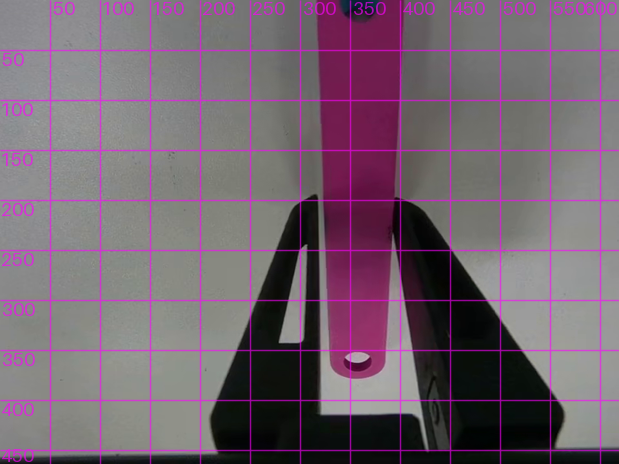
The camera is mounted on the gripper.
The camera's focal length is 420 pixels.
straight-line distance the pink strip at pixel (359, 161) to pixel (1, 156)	108 mm
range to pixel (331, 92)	95 mm
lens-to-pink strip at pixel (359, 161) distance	103 mm
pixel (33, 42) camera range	110 mm
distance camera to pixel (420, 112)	112 mm
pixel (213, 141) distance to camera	120 mm
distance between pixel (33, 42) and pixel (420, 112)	104 mm
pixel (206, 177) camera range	127 mm
